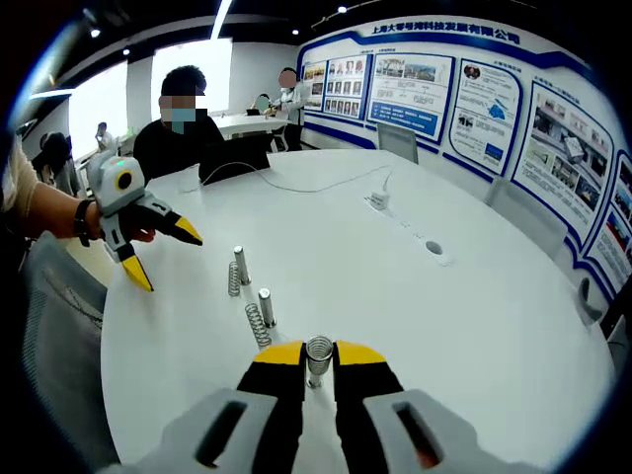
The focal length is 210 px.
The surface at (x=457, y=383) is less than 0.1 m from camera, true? No
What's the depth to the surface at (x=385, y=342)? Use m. 0.217
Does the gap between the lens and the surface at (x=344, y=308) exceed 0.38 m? No
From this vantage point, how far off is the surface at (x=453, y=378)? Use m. 0.172
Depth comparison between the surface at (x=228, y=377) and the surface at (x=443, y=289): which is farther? surface at (x=443, y=289)
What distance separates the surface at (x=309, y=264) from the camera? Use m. 0.311
